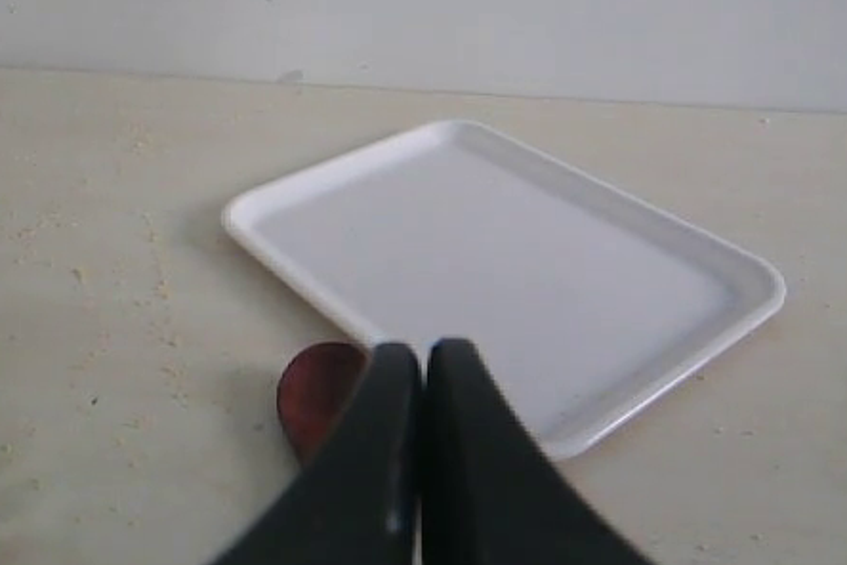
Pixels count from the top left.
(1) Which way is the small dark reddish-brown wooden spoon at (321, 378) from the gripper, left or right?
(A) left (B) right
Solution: (A) left
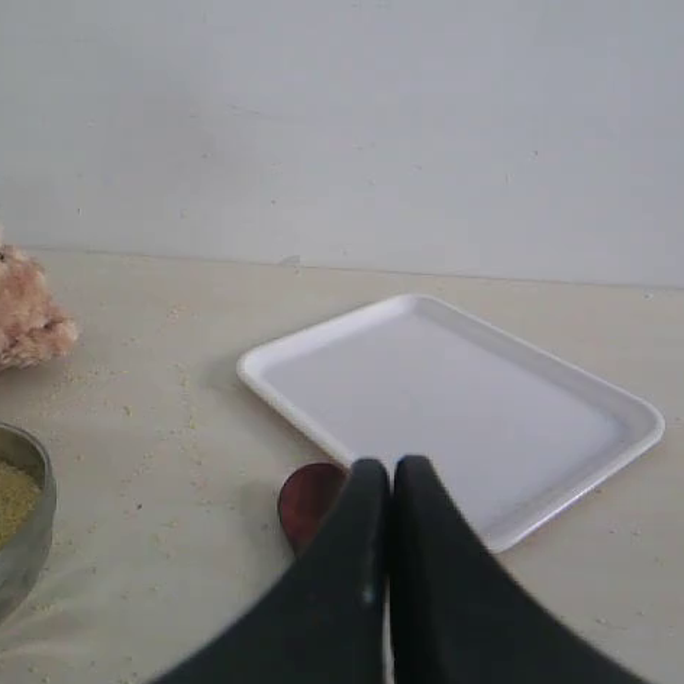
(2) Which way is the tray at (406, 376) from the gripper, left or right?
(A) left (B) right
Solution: (B) right
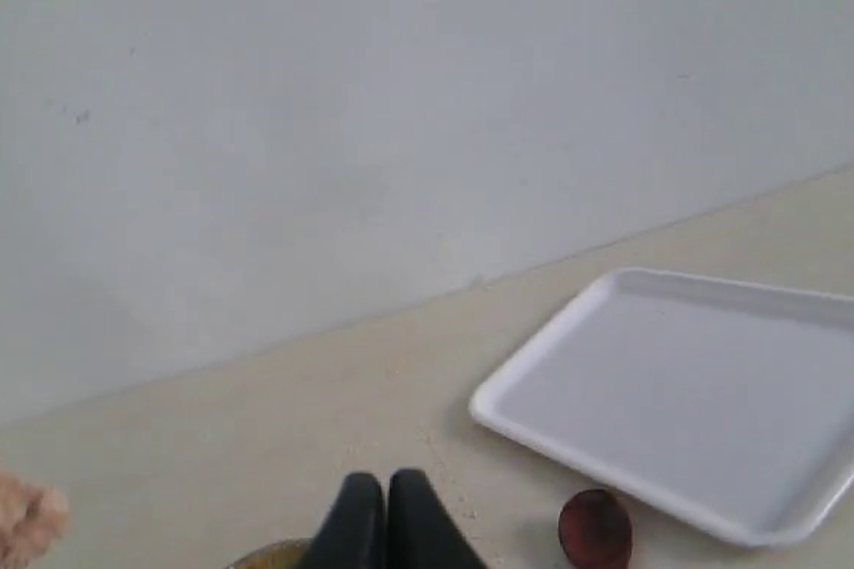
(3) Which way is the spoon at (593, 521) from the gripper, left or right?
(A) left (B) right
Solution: (B) right
